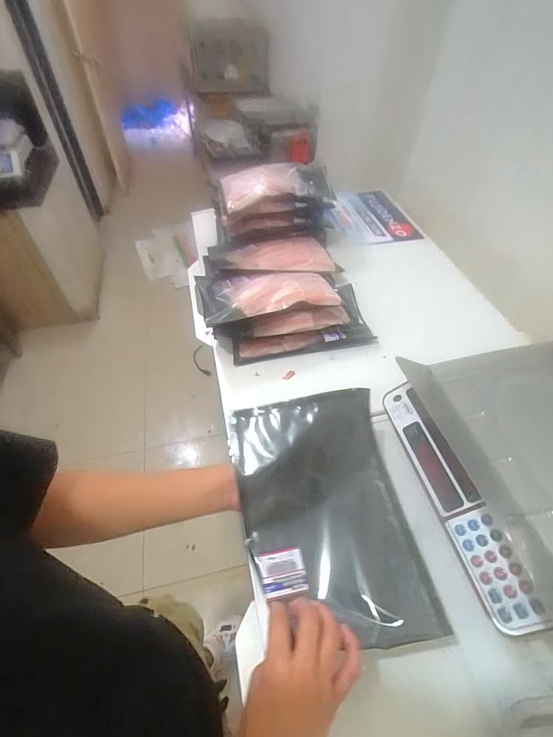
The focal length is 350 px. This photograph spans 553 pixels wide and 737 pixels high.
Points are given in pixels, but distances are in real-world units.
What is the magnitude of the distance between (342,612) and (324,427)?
21.1 cm

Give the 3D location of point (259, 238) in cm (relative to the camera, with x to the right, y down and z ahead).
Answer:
(-4.3, -33.8, 91.0)

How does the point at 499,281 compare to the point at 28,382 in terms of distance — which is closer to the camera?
the point at 499,281

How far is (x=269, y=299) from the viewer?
27.90 inches

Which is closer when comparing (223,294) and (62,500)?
(62,500)

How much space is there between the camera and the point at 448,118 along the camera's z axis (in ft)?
3.978

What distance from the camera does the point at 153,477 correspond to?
464mm

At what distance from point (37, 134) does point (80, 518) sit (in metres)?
2.137

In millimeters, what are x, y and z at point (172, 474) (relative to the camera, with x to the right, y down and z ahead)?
(-139, 142, 469)

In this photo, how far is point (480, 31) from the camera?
3.124 feet

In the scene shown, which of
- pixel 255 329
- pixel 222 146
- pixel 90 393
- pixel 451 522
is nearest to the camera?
pixel 451 522

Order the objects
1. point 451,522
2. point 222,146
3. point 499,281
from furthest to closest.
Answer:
point 222,146 → point 499,281 → point 451,522

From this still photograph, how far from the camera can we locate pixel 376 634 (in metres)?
0.365

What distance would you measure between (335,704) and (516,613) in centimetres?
24.0

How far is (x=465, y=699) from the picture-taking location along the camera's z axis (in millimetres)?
390

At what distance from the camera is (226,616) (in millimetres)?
1244

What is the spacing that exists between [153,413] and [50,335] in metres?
0.769

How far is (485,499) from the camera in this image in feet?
1.515

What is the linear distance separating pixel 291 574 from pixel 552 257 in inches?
39.33

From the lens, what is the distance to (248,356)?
2.390 feet

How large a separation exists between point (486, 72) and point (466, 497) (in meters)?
1.339

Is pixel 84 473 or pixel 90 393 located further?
pixel 90 393

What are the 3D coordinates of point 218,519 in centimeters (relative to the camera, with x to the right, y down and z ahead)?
(-24.4, 63.5, 147.7)
